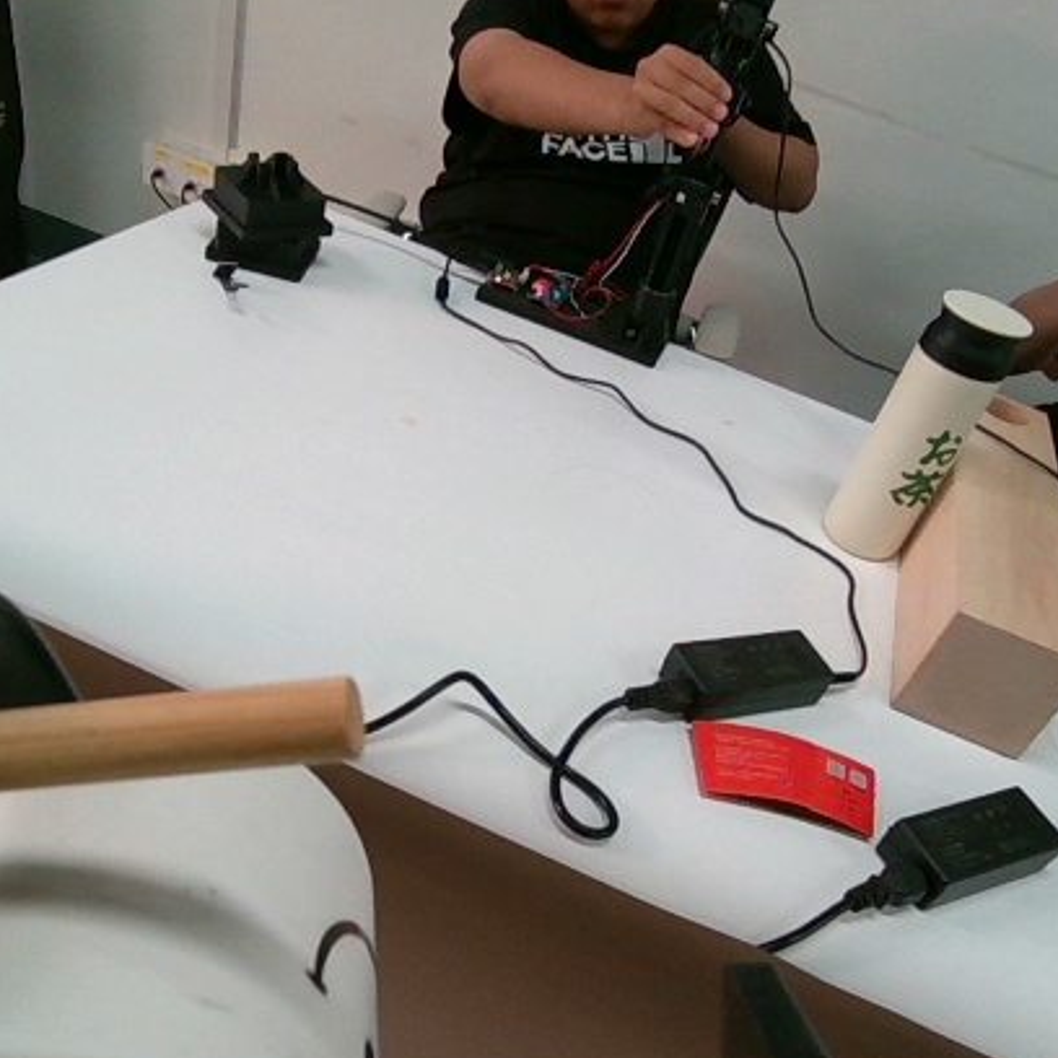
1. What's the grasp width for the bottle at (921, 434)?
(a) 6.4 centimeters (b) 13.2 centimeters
a
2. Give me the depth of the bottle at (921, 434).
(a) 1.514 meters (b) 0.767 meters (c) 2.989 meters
b
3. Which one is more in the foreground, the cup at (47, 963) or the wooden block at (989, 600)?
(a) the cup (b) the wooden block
a
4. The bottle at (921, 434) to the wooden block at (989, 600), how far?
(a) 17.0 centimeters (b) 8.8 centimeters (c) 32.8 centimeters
a
